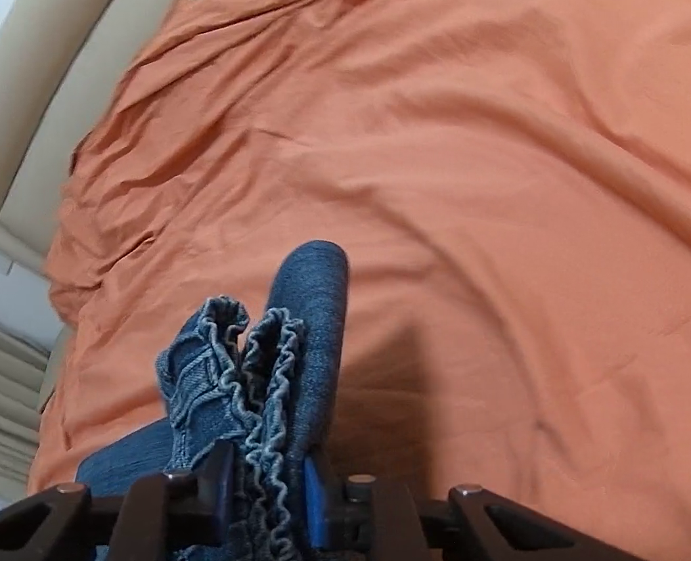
Question: Give the depth of the spot at x=10, y=142 relative to the camera. Use cm. Number only.
Answer: 105.7

Question: Estimate the depth separation of the spot at x=27, y=280 relative to the spot at x=399, y=560. Use cm. Number only.
Answer: 139.9

Question: Quick one: the spot at x=577, y=402 or the spot at x=134, y=280, which is farther out from the camera?
Answer: spot at x=134, y=280

Question: Depth of the spot at x=276, y=242 from the viewer? Use cm. Number only.
Answer: 42.4

Question: I need the actual distance from the spot at x=134, y=280 to the spot at x=27, y=280, not the on-screen one. Use cm. Number only.
Answer: 109.6

Question: The spot at x=119, y=307 — depth? Use cm. Number only.
Answer: 70.1

Question: How far are the spot at x=276, y=242 and the spot at x=10, y=142 from each other? Use cm. Number only.
Answer: 111.4

